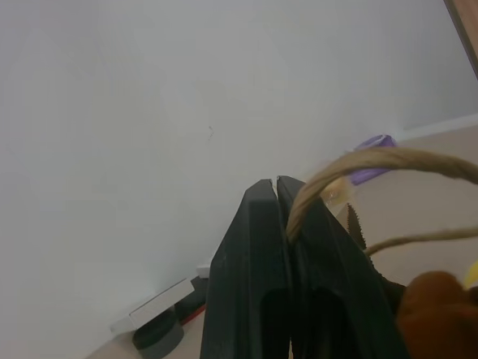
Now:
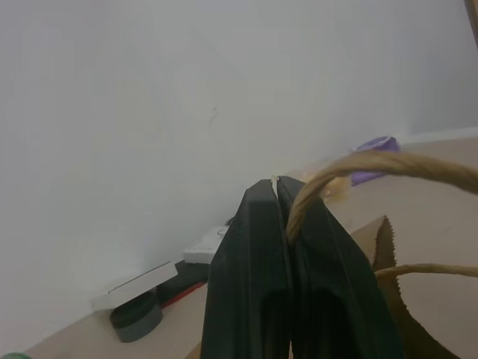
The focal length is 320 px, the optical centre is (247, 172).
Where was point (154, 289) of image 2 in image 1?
[173, 307]
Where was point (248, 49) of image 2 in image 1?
[239, 65]
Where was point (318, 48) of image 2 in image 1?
[306, 56]
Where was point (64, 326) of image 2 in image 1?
[88, 353]
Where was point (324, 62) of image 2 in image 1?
[313, 69]
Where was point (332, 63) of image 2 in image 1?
[321, 70]
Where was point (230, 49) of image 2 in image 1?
[221, 67]
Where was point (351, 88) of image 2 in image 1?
[343, 92]
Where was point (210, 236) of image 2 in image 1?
hidden
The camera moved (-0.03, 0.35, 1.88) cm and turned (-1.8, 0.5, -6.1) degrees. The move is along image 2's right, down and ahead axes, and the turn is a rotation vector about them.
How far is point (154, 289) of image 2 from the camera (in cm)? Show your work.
Same point in image 1: (173, 307)
Lens distortion: small
With the camera's turn undone = (173, 307) rotated by (1.8, -0.5, 6.1) degrees = (158, 287)
Disparity in x = 158 - 154 = 4 px, too small to triangulate
Depth by eye: about 51.5 cm
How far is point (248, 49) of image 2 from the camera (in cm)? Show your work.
Same point in image 1: (239, 65)
Lens distortion: small
With the camera's turn undone = (239, 65) rotated by (1.8, -0.5, 6.1) degrees = (248, 53)
Disparity in y = 53 - 49 = 4 px, too small to triangulate
Depth by eye: about 78.4 cm
